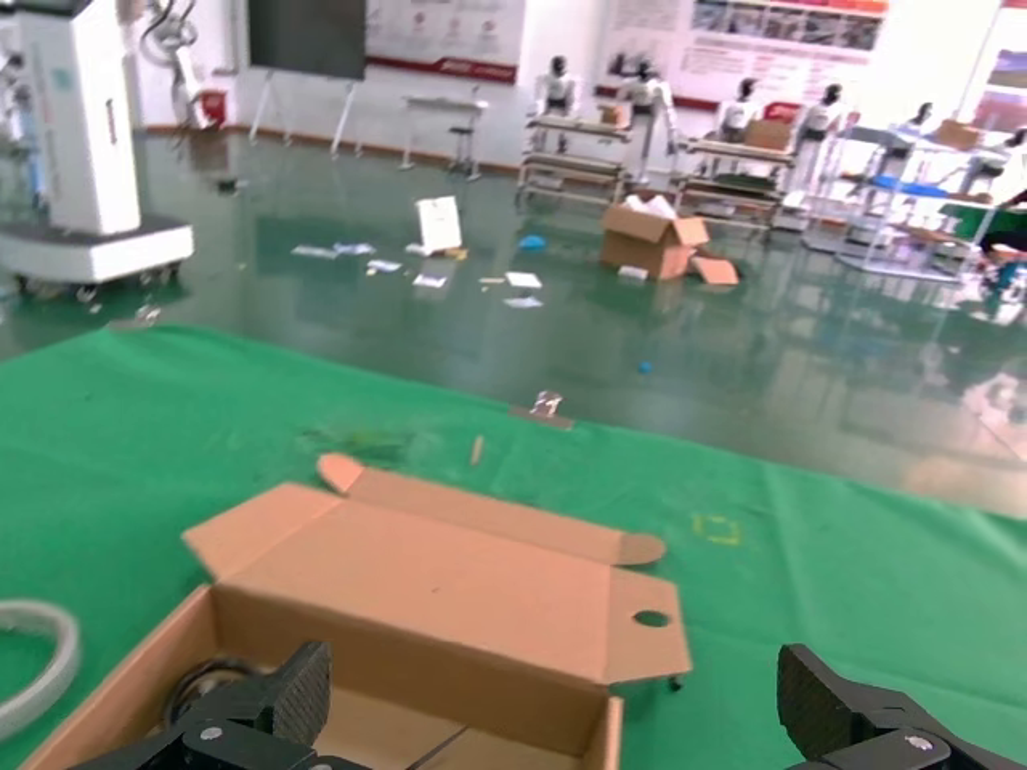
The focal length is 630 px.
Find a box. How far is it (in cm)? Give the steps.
Position in the image: (639, 239)
Edges: (604, 236), (694, 252)
Size in pixels = sqrt((694 - 604)^2 + (252 - 236)^2) = 91 px
Real size ≈ 60.6 cm
Depth = focal length * real size / size in pixels = 630 * 60.6 / 91 = 419.5 cm
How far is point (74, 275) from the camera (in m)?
2.386
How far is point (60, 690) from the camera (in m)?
0.339
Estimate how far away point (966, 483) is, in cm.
253.3
